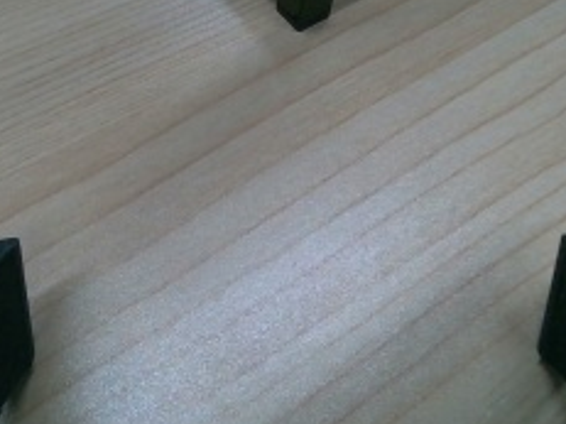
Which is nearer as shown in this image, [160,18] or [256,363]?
[256,363]

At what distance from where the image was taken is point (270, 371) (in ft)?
0.434

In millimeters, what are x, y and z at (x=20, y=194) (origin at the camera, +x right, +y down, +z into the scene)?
(-76, -5, 147)

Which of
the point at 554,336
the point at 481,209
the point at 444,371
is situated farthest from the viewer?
the point at 481,209

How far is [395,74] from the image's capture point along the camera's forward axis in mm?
182

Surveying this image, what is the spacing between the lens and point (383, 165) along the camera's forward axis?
0.540 ft

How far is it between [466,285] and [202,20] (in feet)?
0.400

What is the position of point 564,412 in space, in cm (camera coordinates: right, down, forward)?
(6.8, 4.9, 13.5)

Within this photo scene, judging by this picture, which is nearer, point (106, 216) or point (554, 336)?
point (554, 336)

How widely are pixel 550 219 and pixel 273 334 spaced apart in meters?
0.088

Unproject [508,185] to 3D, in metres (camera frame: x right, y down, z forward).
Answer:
(0.066, -0.008, 0.166)

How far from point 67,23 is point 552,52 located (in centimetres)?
16.8

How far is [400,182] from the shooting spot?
0.162 meters

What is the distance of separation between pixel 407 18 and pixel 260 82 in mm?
61

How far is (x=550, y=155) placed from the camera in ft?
0.567

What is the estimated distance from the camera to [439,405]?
0.133m

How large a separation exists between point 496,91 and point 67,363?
0.156 meters

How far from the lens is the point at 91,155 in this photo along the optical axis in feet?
0.510

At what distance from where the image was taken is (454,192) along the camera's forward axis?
0.163m

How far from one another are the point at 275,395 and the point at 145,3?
14.0 centimetres

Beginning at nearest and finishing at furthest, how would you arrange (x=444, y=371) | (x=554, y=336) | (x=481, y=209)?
(x=554, y=336), (x=444, y=371), (x=481, y=209)

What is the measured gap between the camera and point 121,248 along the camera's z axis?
0.468ft

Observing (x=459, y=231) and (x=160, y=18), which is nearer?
(x=459, y=231)
